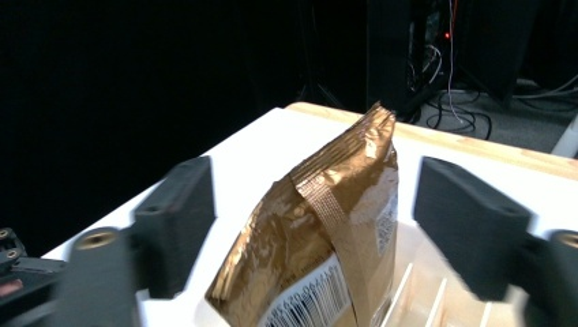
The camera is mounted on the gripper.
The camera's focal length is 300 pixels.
the surface at [261, 32] observed depth = 127.9 cm
nearer the camera, the packet @ [327, 232] or the surface at [349, 101] = The packet @ [327, 232]
sensor-to-surface at [143, 104] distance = 105.5 cm
far object the surface at [386, 74] vs the surface at [301, 255] = The surface at [386, 74]
depth of the surface at [240, 308] = 8.0 cm
